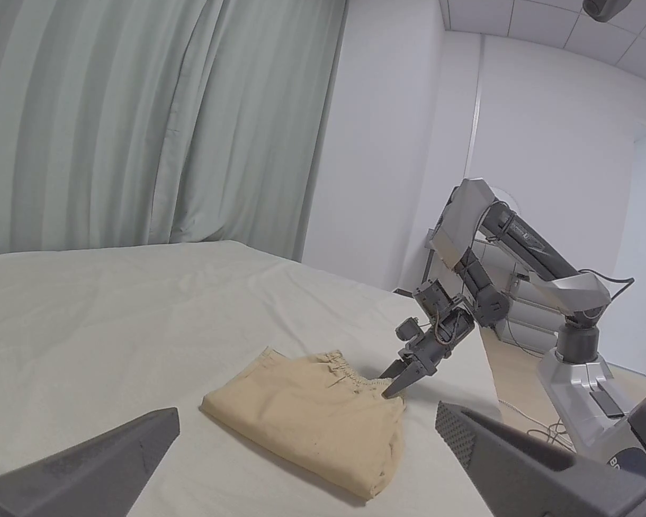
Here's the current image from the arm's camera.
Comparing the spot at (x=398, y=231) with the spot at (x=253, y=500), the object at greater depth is the spot at (x=398, y=231).
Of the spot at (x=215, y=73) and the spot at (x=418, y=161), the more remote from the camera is the spot at (x=418, y=161).
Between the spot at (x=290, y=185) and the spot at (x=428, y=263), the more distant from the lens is the spot at (x=428, y=263).
